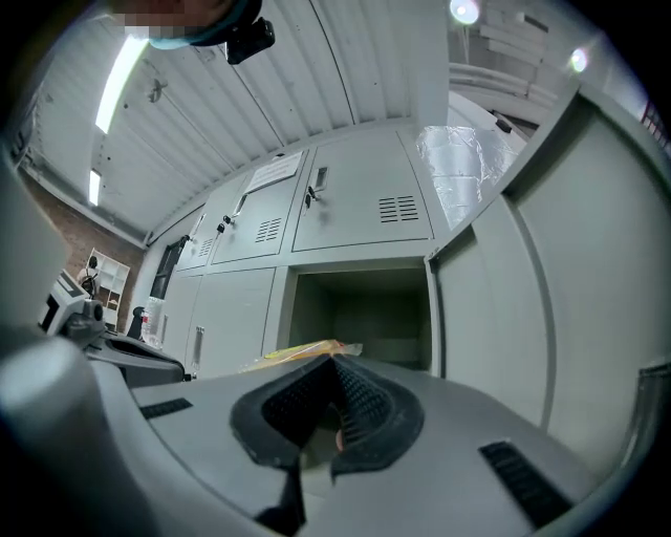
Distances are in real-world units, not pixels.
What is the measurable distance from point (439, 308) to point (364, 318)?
0.429 m

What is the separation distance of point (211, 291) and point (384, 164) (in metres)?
0.528

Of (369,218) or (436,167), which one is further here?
(436,167)

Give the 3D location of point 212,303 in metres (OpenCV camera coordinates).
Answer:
(-0.300, 0.076, 0.327)

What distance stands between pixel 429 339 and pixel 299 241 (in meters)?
0.408

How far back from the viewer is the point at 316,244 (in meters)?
0.291

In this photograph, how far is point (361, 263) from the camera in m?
0.260

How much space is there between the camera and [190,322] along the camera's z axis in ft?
1.099

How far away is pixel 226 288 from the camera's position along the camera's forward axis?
1.071 feet

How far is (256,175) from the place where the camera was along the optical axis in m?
0.497

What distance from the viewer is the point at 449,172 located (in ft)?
1.041

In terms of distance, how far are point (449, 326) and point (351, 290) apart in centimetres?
38.2

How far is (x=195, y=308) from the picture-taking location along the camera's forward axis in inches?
13.56

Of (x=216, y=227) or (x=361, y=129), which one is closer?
(x=216, y=227)

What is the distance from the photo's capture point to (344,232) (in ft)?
0.928

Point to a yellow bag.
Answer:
[298,353]

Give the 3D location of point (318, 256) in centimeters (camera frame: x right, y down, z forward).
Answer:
(-3.0, -2.9, 28.0)

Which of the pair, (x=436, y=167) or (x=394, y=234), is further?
(x=436, y=167)
